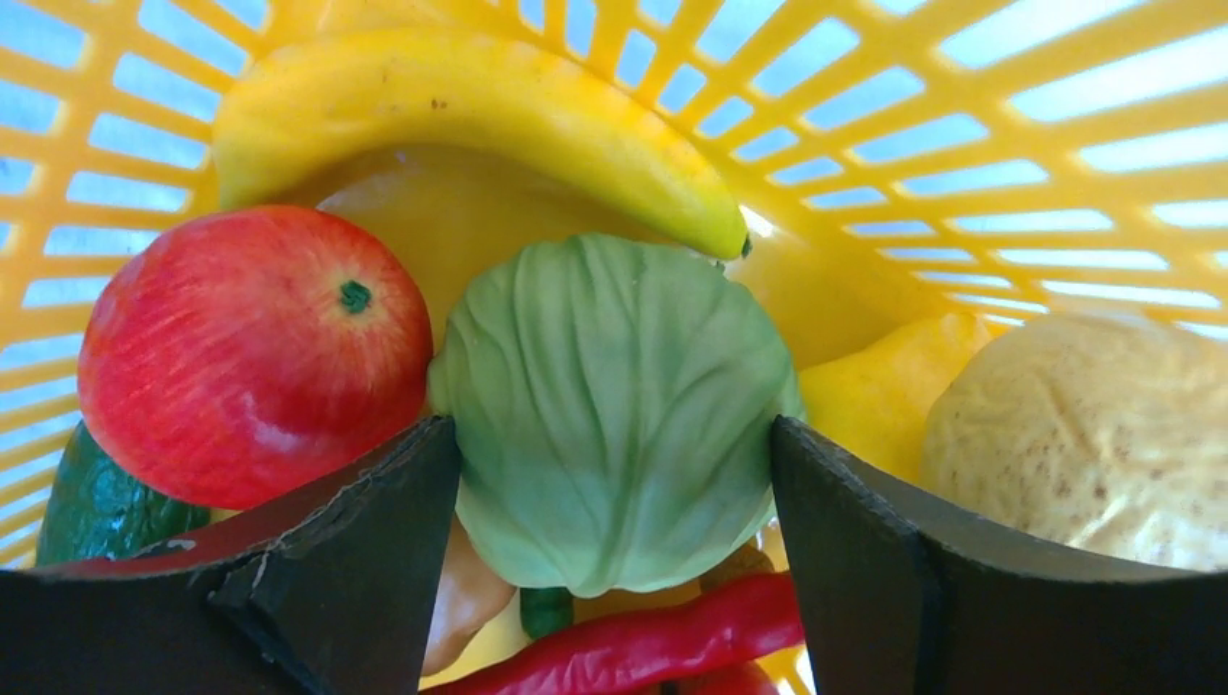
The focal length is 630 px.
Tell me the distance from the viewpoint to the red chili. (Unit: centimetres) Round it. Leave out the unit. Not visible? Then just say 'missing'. 20
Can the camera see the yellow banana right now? Yes.
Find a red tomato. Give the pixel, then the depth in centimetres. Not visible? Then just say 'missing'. (248, 348), 13 centimetres
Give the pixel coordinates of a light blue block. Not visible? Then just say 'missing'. missing
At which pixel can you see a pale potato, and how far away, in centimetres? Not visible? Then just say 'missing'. (1086, 435), 11 centimetres
